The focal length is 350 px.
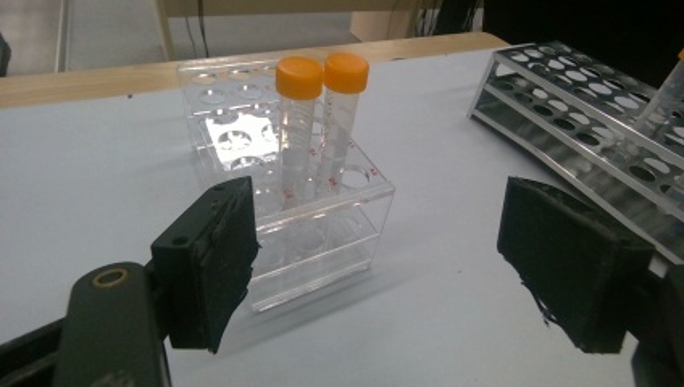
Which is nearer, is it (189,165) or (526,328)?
(526,328)

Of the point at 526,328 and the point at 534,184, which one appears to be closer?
the point at 534,184

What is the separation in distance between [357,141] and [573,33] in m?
1.12

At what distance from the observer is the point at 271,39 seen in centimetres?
204.7

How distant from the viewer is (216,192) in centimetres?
8.5

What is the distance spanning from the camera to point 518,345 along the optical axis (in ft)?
0.67

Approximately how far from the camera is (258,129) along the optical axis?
0.20 meters

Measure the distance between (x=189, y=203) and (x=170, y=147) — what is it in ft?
0.22

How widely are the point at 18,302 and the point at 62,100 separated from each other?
242 millimetres

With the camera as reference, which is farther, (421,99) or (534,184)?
(421,99)

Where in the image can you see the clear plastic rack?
(323, 242)

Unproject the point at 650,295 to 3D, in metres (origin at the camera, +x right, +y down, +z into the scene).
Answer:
(0.056, 0.018, 0.062)

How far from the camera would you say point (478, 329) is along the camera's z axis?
207 millimetres

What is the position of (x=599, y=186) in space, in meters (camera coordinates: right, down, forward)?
(0.211, -0.006, 0.285)

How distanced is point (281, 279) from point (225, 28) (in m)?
2.24

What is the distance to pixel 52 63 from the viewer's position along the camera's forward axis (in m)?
1.62

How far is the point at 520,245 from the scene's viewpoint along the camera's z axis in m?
0.09

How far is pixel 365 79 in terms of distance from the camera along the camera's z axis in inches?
6.44
